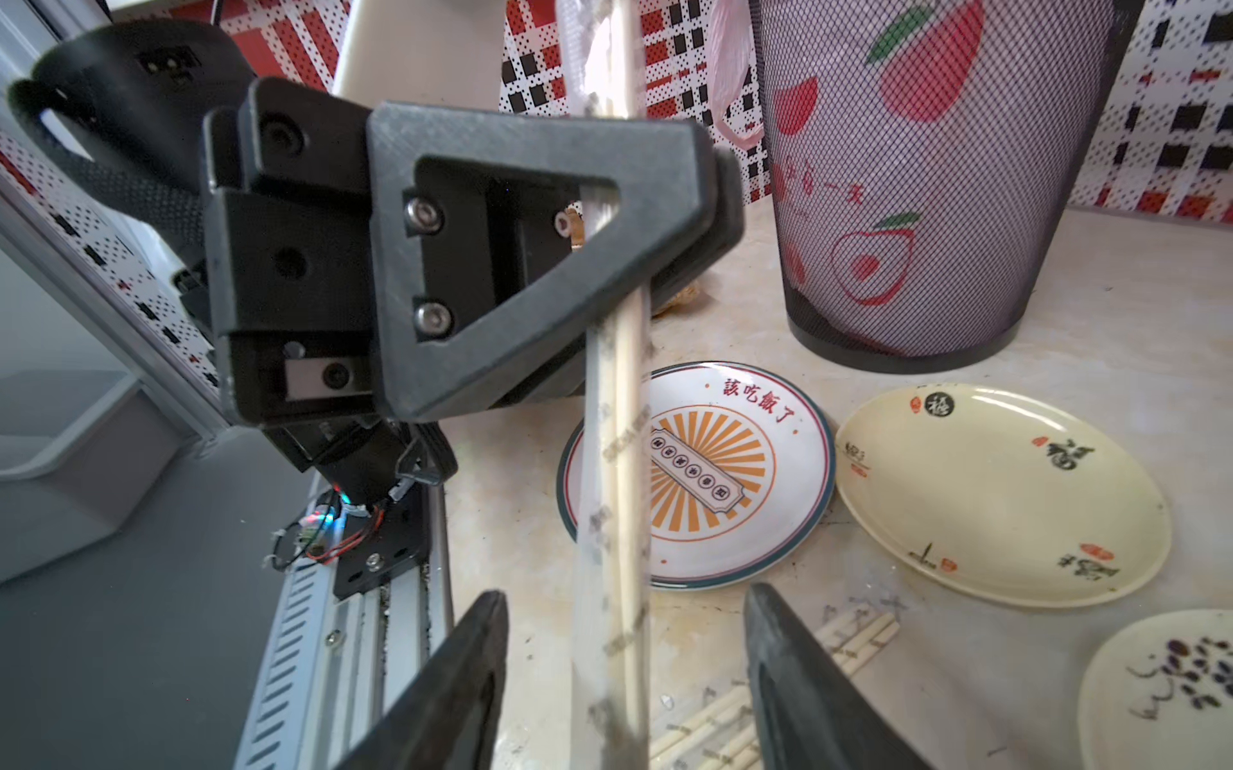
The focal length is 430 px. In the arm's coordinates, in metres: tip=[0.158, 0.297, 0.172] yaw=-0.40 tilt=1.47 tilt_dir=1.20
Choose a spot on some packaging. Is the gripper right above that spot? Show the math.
Packaging: pixel (590, 532)
Where the gripper would land: (623, 624)
Gap right in the image ≈ -0.001 m
Gap up in the image ≈ 0.004 m
Image right, in the arm's axes = (cos(yaw), sin(yaw)) = (cos(-0.40), sin(-0.40)) = (0.921, -0.389)
Image up, in the arm's axes = (-sin(yaw), cos(yaw)) = (0.389, 0.921)
Move = gap right × image right + gap up × image up = -0.001 × (0.921, -0.389) + 0.004 × (0.389, 0.921) = (0.001, 0.004) m
New position = tip + move = (0.158, 0.297) + (0.001, 0.004) = (0.159, 0.301) m
Length of the move = √(0.001² + 0.004²) = 0.004 m
Lined up (within 0.02 m)? 0.004 < 0.02, so yes
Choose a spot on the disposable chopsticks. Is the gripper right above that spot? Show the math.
Disposable chopsticks: pixel (623, 467)
Where the gripper would land: (623, 624)
Gap right in the image ≈ 0.008 m
Gap up in the image ≈ 0.009 m
Image right, in the arm's axes = (cos(yaw), sin(yaw)) = (cos(-0.40), sin(-0.40)) = (0.921, -0.389)
Image up, in the arm's axes = (-sin(yaw), cos(yaw)) = (0.389, 0.921)
Move = gap right × image right + gap up × image up = 0.008 × (0.921, -0.389) + 0.009 × (0.389, 0.921) = (0.011, 0.005) m
New position = tip + move = (0.158, 0.297) + (0.011, 0.005) = (0.169, 0.302) m
Length of the move = √(0.011² + 0.005²) = 0.012 m
Lined up (within 0.02 m)? 0.012 < 0.02, so yes
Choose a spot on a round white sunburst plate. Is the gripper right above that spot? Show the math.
Round white sunburst plate: pixel (708, 472)
Where the gripper would land: (623, 624)
Gap right in the image ≈ 0.027 m
Gap up in the image ≈ 0.184 m
Image right, in the arm's axes = (cos(yaw), sin(yaw)) = (cos(-0.40), sin(-0.40)) = (0.921, -0.389)
Image up, in the arm's axes = (-sin(yaw), cos(yaw)) = (0.389, 0.921)
Move = gap right × image right + gap up × image up = 0.027 × (0.921, -0.389) + 0.184 × (0.389, 0.921) = (0.096, 0.159) m
New position = tip + move = (0.158, 0.297) + (0.096, 0.159) = (0.254, 0.456) m
Length of the move = √(0.096² + 0.159²) = 0.186 m
Lined up (within 0.02 m)? 0.186 ≥ 0.02, so no
